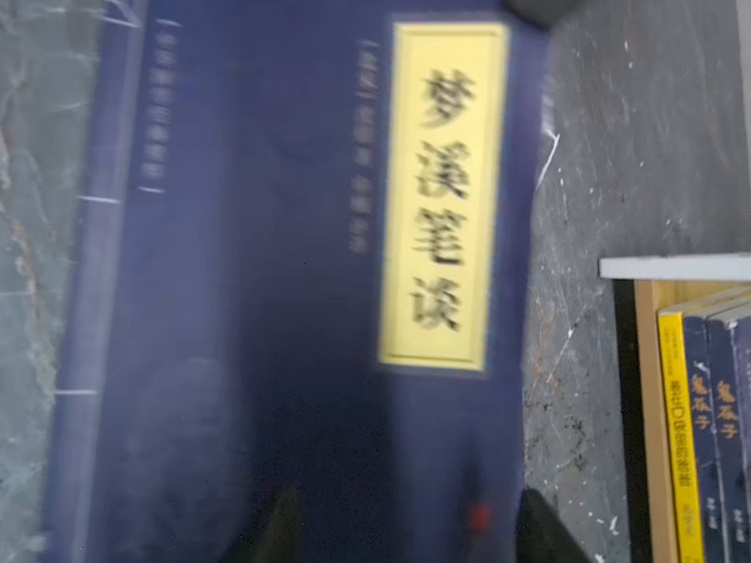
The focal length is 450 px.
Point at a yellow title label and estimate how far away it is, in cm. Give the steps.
Location: (440, 197)
Opposite edges: (427, 366), (452, 23)
Size in the image = sqrt((452 - 427)^2 + (366 - 23)^2) = 344 px
Actual size ≈ 7.7 cm
Distance = focal length * actual size / size in the image = 450 * 7.7 / 344 = 10.1 cm
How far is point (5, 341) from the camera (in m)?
0.124
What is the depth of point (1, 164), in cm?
12.5
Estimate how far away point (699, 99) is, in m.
0.435
